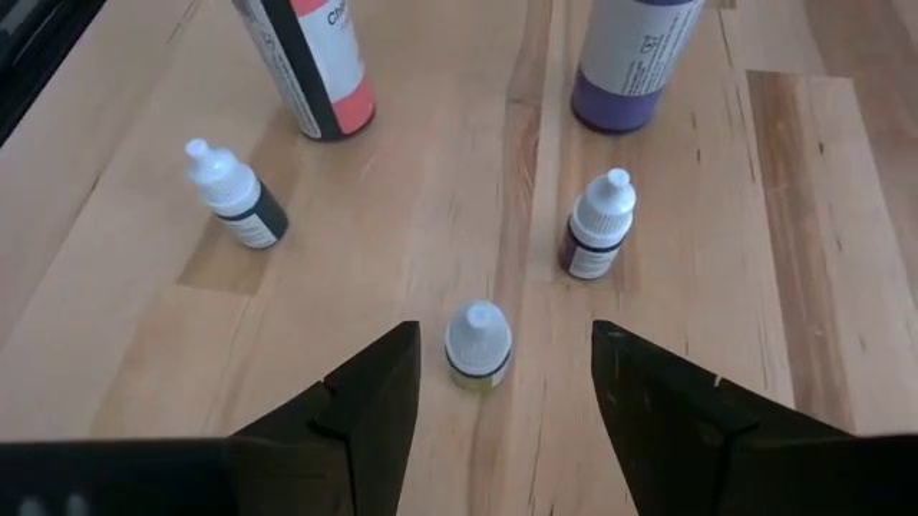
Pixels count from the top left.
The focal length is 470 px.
When a scanner sweeps this picture from top to bottom, does it reach the small white-capped bottle @ <600, 220> earlier than the purple bottle @ <639, 33>?
No.
Does a band rising from the image's bottom edge touch the purple bottle @ <639, 33> before it touches the small white-capped bottle @ <600, 220>?
No.
